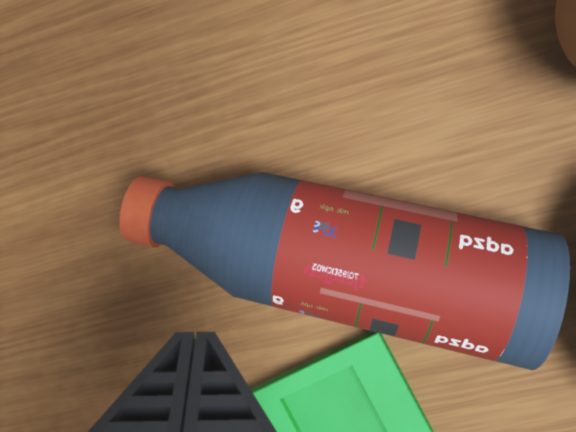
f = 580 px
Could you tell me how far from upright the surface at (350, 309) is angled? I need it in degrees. 54 degrees.
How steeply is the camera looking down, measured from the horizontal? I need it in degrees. 79 degrees.
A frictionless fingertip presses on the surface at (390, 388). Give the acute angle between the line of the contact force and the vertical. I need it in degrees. 0 degrees.
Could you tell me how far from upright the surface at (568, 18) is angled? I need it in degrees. 2 degrees.
